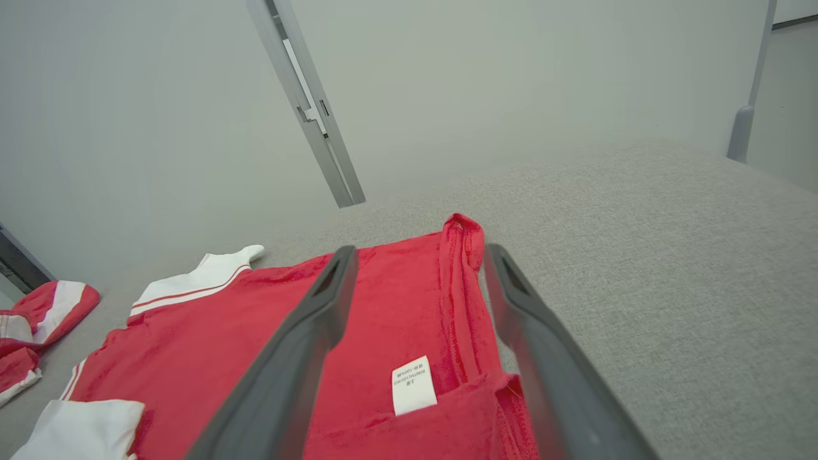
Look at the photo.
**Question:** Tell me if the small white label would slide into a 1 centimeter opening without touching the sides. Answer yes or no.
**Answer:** No

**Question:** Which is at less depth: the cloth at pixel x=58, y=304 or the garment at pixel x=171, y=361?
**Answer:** The garment is closest.

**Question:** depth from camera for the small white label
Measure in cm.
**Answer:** The depth is 19.1 centimeters.

